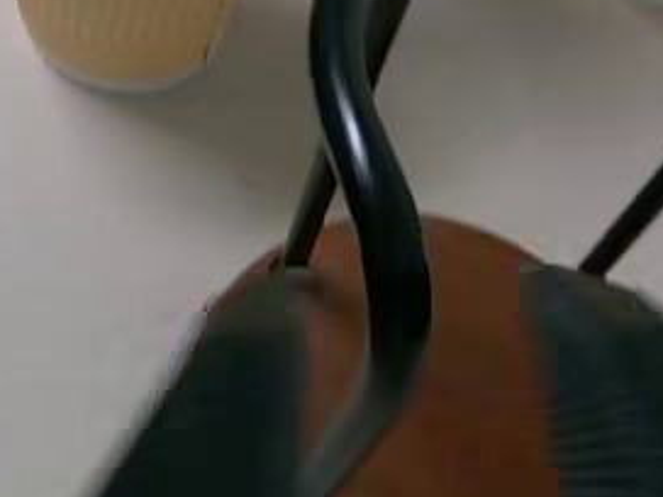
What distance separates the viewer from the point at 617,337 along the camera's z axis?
0.081 metres

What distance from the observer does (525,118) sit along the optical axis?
27.5 cm

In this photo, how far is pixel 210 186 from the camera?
24.6 cm

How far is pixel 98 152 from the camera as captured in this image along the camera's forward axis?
0.244 meters

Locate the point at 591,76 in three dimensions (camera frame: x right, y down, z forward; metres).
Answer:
(0.078, -0.052, 0.288)

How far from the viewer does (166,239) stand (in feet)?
0.774

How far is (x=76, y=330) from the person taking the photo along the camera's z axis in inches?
8.66

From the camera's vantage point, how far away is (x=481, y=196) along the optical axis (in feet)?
0.846

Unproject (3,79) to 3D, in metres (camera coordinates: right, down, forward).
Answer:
(-0.086, -0.044, 0.249)

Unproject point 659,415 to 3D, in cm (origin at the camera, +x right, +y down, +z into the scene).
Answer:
(2.4, 1.2, 7.3)

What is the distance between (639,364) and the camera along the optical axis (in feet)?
0.254

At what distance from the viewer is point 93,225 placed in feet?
0.768
